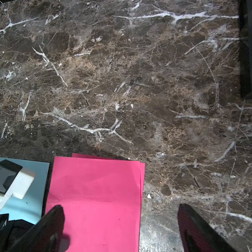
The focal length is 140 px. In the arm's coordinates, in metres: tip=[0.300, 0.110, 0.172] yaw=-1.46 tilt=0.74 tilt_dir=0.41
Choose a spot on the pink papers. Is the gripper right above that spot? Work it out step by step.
Pink papers: pixel (94, 192)
Going straight down, the gripper lands at: (142, 184)
Error right in the picture ≈ -0.074 m
Error up in the picture ≈ -0.011 m
Picture right, in the arm's axes = (cos(yaw), sin(yaw)) = (cos(-1.46), sin(-1.46)) = (0.111, -0.994)
Picture up, in the arm's axes = (-sin(yaw), cos(yaw)) = (0.994, 0.111)
Move = error right × picture right + error up × picture up = -0.074 × (0.111, -0.994) + (-0.011) × (0.994, 0.111) = (-0.019, 0.072) m
Target = tip + move = (0.300, 0.110) + (-0.019, 0.072) = (0.281, 0.182) m
Distance to move = √((-0.019)² + 0.072²) = 0.074 m
Lined up (within 0.02 m)? 0.074 ≥ 0.02, so no
